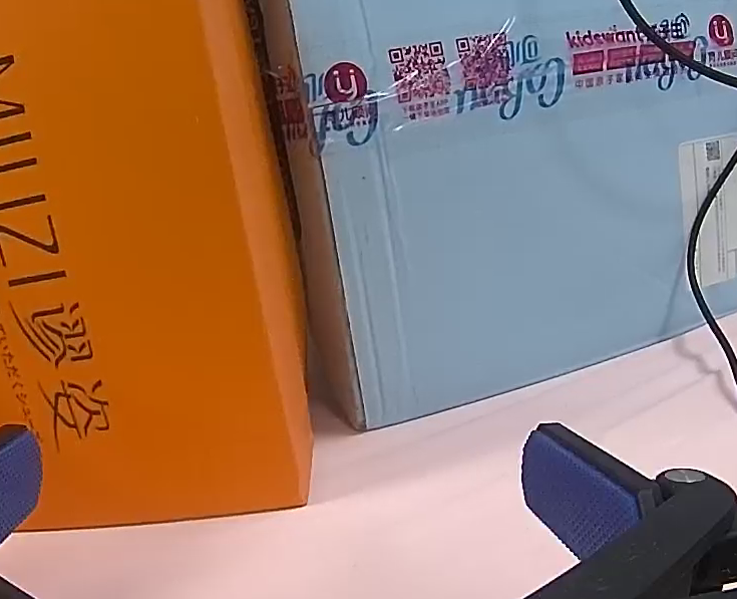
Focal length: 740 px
The actual distance between the spot at pixel (103, 413) and the spot at pixel (191, 414) is close to 32 millimeters.
In camera coordinates, the spot at pixel (40, 127) has a depth of 221 millimeters.
Taking depth into account, the spot at pixel (517, 177) and the spot at pixel (631, 256) are 73 millimeters apart.
In this image, the depth of the spot at pixel (99, 557) is roughly 255 millimeters.
From the camera's viewpoint, the closer of the spot at pixel (631, 256) and the spot at pixel (191, 414) is the spot at pixel (191, 414).
Of the spot at pixel (240, 388) and the spot at pixel (517, 177), the shallower in depth is the spot at pixel (240, 388).
